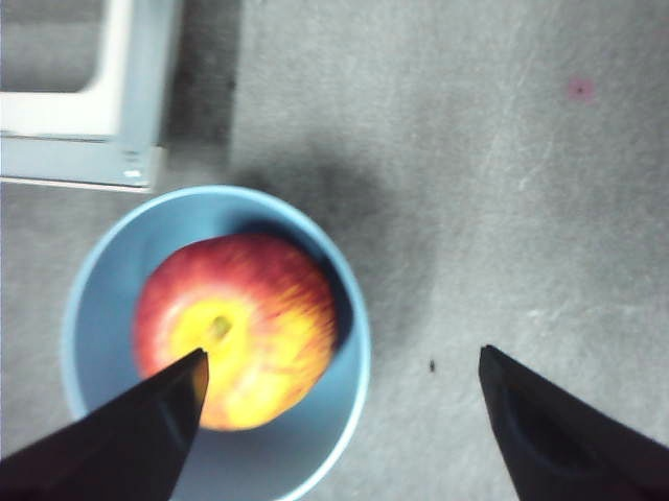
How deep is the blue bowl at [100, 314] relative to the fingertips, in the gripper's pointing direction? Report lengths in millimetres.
~65 millimetres
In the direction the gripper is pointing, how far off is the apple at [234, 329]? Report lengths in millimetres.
~35 millimetres
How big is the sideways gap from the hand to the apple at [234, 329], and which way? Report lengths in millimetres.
Left: 38 millimetres
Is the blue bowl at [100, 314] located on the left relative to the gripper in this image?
Yes
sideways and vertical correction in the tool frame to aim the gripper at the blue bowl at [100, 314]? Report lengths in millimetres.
Left: 99 millimetres; down: 22 millimetres
